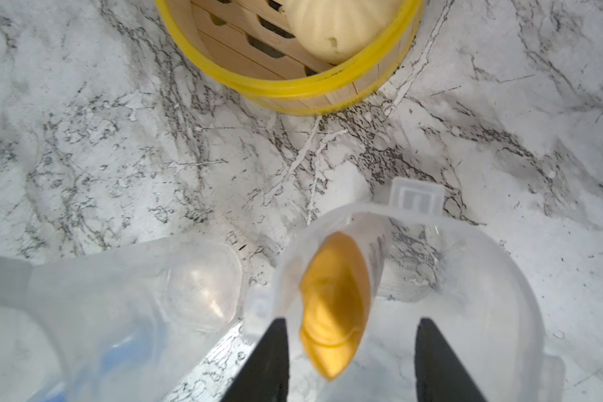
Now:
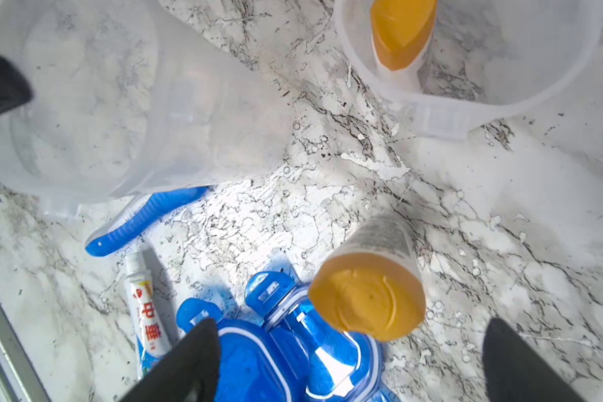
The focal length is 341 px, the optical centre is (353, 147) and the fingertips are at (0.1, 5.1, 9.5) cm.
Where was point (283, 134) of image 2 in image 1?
[239, 291]
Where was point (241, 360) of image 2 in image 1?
out of view
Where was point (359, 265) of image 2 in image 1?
out of view
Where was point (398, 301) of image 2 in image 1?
out of view
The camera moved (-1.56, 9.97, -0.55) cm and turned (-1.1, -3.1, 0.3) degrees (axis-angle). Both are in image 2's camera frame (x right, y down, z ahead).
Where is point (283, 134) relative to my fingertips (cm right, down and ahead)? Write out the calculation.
Same point in image 1: (239, 291)
Lens distortion: small
With the camera's turn undone = (239, 291) rotated by (1.1, 3.1, -0.3) degrees = (261, 282)
Parallax in y = 282 - 134 = 148 px
Pixels from centre = 282 - 147 = 135 px
Depth = (focal length · move down - pixels from centre · move ahead) / parallax = (341 · 9.97 - 135 · (-0.55)) / 148 = (3399.77 - (-74.25)) / 148 = 3474.02 / 148 = 23.5 cm
Right of the camera = (x - centre x) · depth / focal length = (283 - 353) · 23.5 / 341 = -4.8 cm
Down from the camera = (y - centre y) · depth / focal length = (134 - 147) · 23.5 / 341 = -0.9 cm
From the fingertips = (right, down, depth) - fingertips = (-4.8, -0.9, 23.5) - (0.1, 5.1, 9.5) = (-4.9, -6.0, 14.0) cm
Between the fingers? no
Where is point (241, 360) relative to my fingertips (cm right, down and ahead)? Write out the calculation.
Same point in image 1: out of view, so can't triangulate
Depth ≈ 23.9 cm
Right of the camera ≈ -7.9 cm
Down from the camera ≈ 13.9 cm
From the fingertips = (right, down, depth) - fingertips = (-7.9, 13.9, 23.9) - (0.1, 5.1, 9.5) = (-8.0, 8.8, 14.4) cm
Between the fingers? no
